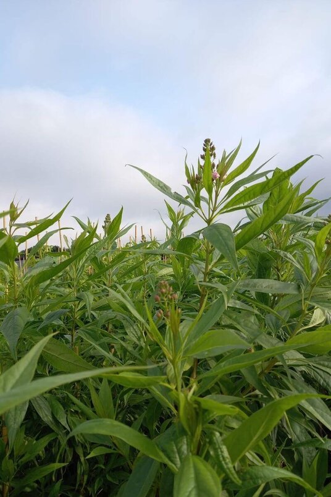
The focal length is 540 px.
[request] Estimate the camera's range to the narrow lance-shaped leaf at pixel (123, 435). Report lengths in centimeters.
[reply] around 52.6 cm
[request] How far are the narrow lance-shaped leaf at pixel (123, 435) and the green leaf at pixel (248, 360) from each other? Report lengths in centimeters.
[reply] around 15.2 cm
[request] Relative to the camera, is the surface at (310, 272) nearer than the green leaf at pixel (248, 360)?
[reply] nope
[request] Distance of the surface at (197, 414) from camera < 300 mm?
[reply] nope
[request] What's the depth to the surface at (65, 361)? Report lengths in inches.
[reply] around 29.8 in
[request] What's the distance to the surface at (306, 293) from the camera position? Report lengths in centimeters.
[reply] around 82.7 cm
